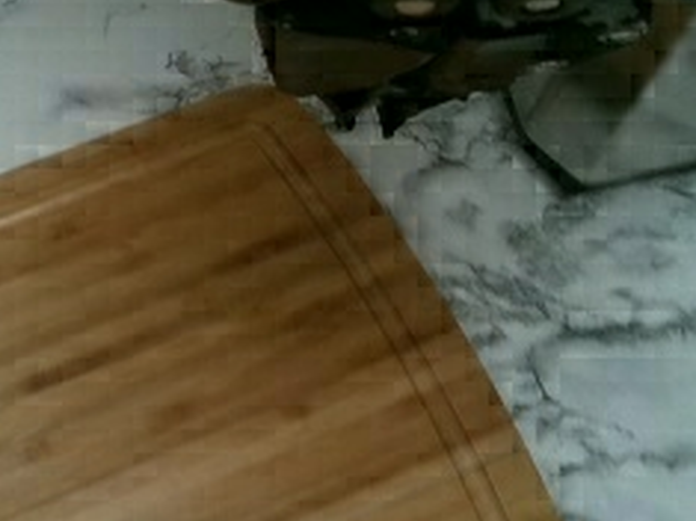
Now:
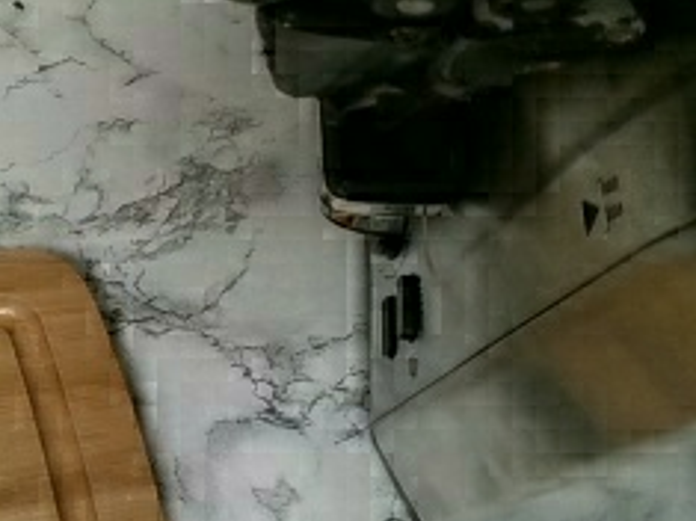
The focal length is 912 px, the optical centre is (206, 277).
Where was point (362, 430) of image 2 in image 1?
[510, 155]
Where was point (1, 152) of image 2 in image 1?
[195, 39]
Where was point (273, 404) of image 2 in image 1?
[441, 154]
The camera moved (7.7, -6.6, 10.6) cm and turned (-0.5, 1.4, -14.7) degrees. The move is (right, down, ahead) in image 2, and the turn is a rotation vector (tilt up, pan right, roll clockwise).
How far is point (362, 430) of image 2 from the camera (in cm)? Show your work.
In image 1: (510, 155)
Lens distortion: small
Corrected for the turn = (510, 155) rotated by (0.5, -1.4, 14.7) degrees = (508, 226)
Shift in y = 226 − 430 = -204 px
Pixels from centre = 226 − 277 = -51 px
Depth = (focal length × move down − pixels from centre × move ahead) / shift = (912 × (-6.6) − (-51) × 10.6) / (-204) = (-6019.2 − (-540.6)) / (-204) = -5478.6 / (-204) = 26.9 cm
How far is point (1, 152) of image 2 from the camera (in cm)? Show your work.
In image 1: (195, 39)
Lens distortion: small
Corrected for the turn = (195, 39) rotated by (0.5, -1.4, 14.7) degrees = (235, 33)
Shift in x = 235 − 1 = 234 px
Pixels from centre = 235 − 206 = 29 px
Depth = (focal length × move right − pixels from centre × move ahead) / shift = (912 × 7.7 − 29 × 10.6) / 234 = (7022.4 − 307.4) / 234 = 6715 / 234 = 28.7 cm
